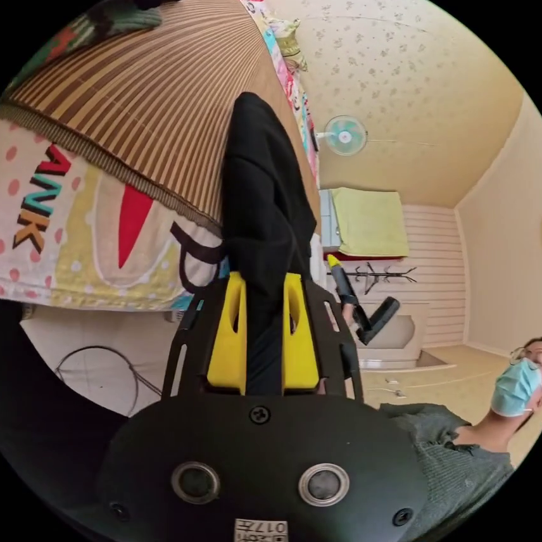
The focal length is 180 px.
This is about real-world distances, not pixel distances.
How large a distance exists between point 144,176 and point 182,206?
0.05 m

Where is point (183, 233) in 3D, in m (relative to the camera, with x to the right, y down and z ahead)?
(-0.091, -0.039, 0.169)

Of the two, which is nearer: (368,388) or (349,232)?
(368,388)

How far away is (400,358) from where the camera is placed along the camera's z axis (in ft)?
7.48

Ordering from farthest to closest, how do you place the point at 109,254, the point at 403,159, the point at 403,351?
the point at 403,351
the point at 403,159
the point at 109,254

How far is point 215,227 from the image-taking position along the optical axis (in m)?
0.21

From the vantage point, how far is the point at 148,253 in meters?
0.14

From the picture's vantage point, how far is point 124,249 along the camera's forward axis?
0.11 metres

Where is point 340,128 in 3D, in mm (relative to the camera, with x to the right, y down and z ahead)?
(684, -1378, 1331)

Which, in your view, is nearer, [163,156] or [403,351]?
[163,156]

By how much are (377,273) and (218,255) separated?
116.41 inches

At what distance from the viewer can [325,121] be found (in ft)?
4.89

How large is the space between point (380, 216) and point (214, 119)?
2.94 metres

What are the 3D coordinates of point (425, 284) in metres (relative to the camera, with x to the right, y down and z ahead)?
(2.585, 0.211, 2.325)

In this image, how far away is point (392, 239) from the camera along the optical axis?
7.726ft

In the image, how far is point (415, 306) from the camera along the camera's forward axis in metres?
2.32

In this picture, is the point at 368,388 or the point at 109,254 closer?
the point at 109,254

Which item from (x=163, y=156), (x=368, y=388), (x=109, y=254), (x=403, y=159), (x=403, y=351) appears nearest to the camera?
(x=109, y=254)

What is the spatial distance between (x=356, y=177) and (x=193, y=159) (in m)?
2.88

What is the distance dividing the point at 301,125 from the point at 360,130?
0.80 metres

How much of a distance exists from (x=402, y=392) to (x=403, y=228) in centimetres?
231.1

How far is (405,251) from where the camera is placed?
7.509 feet

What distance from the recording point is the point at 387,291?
249.9cm
